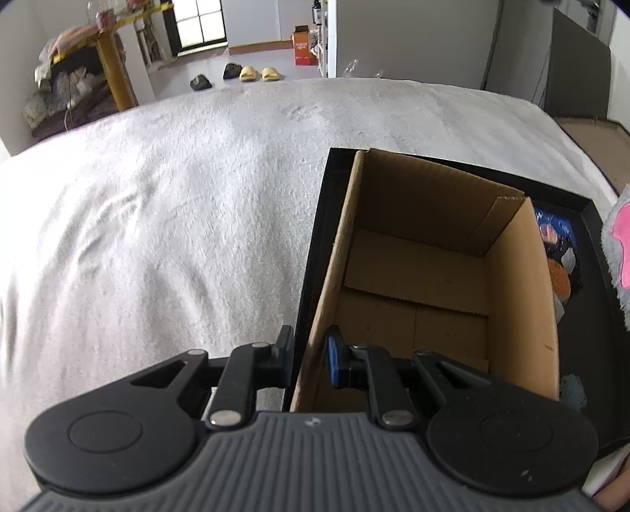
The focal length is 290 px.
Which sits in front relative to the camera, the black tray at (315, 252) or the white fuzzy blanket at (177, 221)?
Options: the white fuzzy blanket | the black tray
the black tray
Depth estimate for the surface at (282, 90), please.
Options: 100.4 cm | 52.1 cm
52.1 cm
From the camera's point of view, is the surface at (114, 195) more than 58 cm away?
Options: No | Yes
No
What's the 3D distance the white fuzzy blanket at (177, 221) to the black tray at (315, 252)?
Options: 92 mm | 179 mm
179 mm
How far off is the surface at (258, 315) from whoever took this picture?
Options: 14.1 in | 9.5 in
9.5 in
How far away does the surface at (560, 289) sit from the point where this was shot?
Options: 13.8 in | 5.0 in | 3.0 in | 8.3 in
8.3 in
